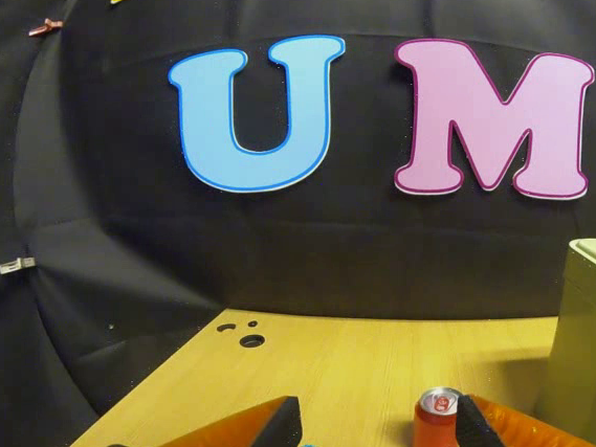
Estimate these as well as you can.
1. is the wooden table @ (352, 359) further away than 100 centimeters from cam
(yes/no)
no
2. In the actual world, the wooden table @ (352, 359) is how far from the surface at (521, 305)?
36.8 centimeters
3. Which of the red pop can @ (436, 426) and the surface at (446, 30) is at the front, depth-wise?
the red pop can @ (436, 426)
